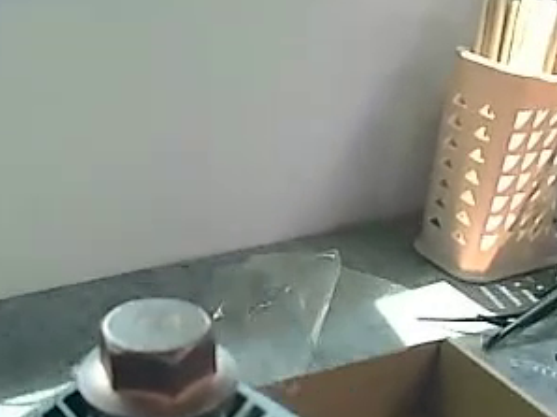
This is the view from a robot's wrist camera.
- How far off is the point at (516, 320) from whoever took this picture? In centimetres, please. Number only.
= 57.9
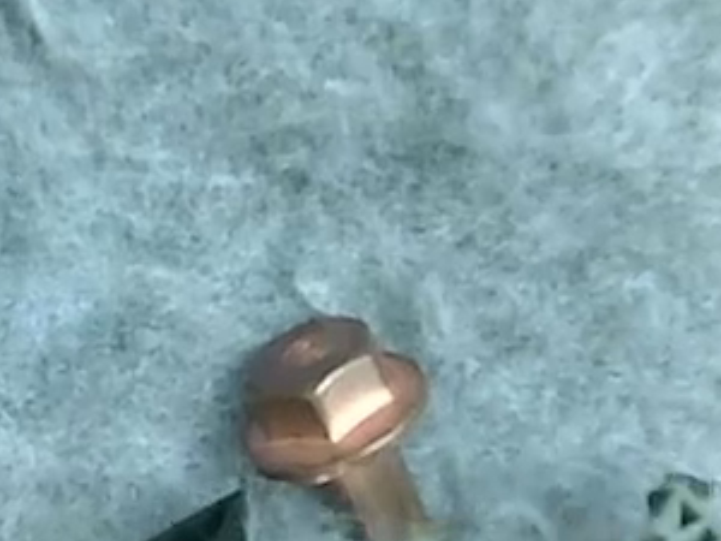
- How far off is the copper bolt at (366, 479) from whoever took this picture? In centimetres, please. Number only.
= 11.4
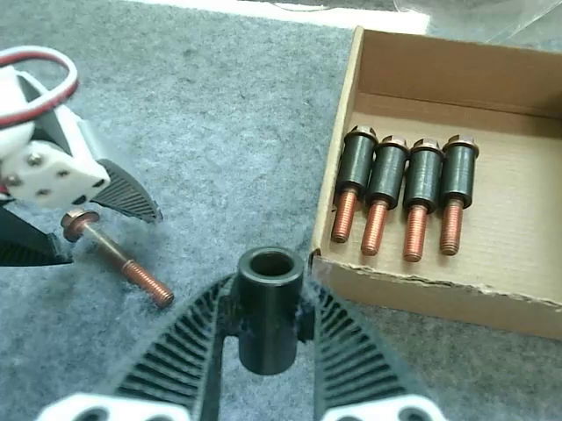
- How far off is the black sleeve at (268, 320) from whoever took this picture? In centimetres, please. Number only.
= 11.3
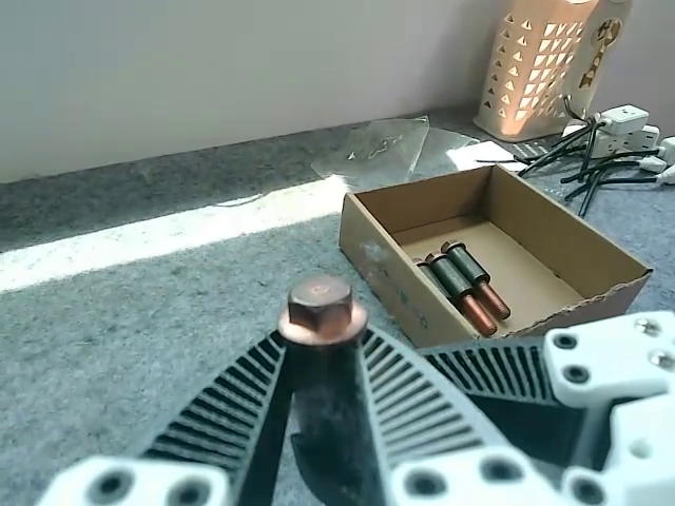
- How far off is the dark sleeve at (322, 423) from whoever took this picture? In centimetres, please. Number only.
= 12.1
